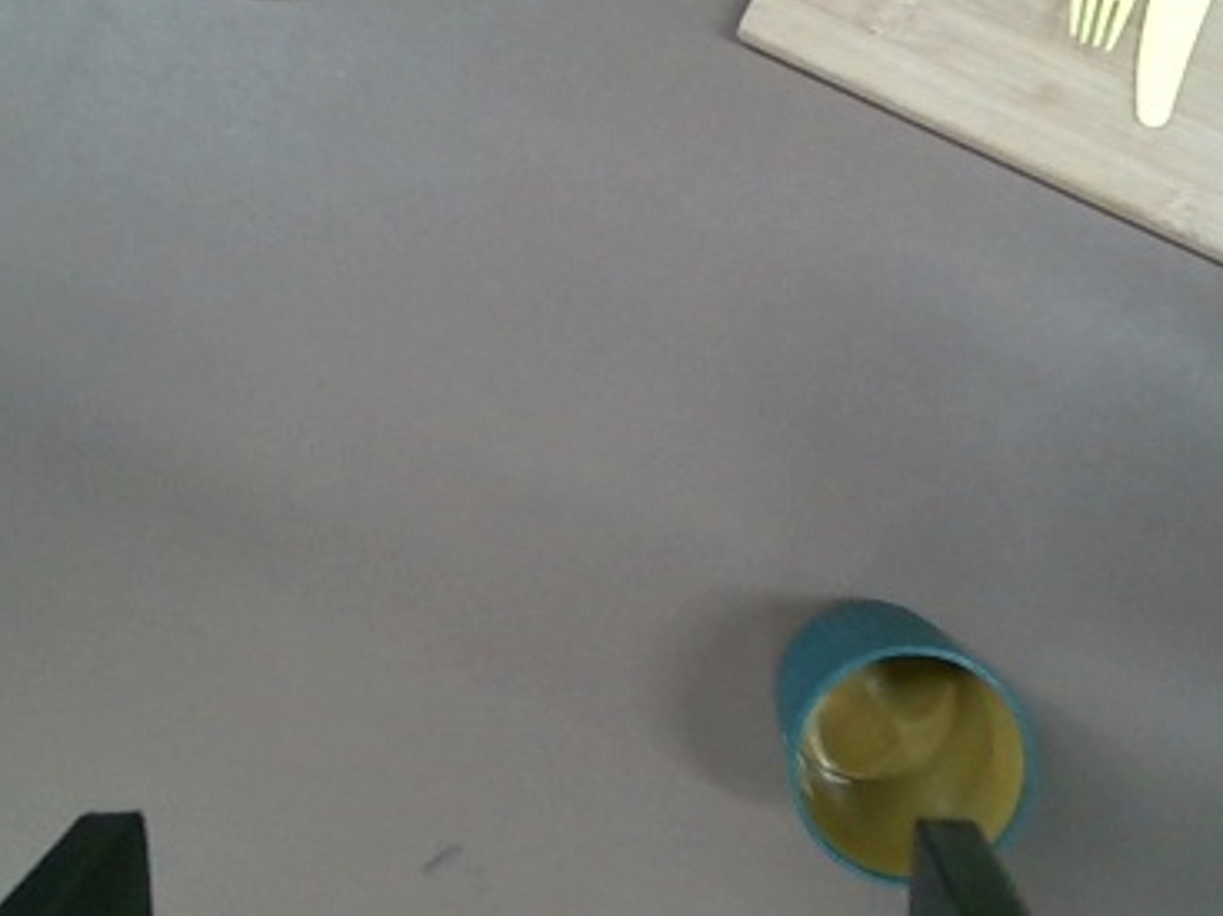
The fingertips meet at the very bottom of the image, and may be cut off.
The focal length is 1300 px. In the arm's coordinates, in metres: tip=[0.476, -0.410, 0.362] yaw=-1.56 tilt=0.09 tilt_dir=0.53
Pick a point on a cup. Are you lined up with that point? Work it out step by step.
Cup: at (898, 741)
Going straight down, the gripper lands at: (630, 549)
Offset right in the image ≈ 0.107 m
Offset up in the image ≈ -0.080 m
Image right, in the arm's axes = (cos(yaw), sin(yaw)) = (cos(-1.56), sin(-1.56)) = (0.011, -1.000)
Image up, in the arm's axes = (-sin(yaw), cos(yaw)) = (1.000, 0.011)
Move = offset right × image right + offset up × image up = 0.107 × (0.011, -1.000) + (-0.080) × (1.000, 0.011) = (-0.079, -0.108) m
Goal = tip + move = (0.476, -0.410) + (-0.079, -0.108) = (0.397, -0.518) m
Distance to move = √((-0.079)² + (-0.108)²) = 0.134 m
Lined up (within 0.02 m)? 0.134 ≥ 0.02, so no
